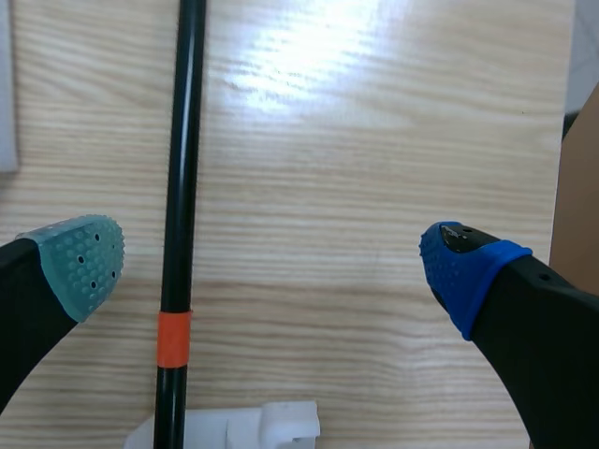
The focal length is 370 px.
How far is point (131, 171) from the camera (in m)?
0.16
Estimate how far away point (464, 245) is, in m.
0.09
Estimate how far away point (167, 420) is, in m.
0.15
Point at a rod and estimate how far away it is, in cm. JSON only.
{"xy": [175, 301], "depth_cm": 14.5}
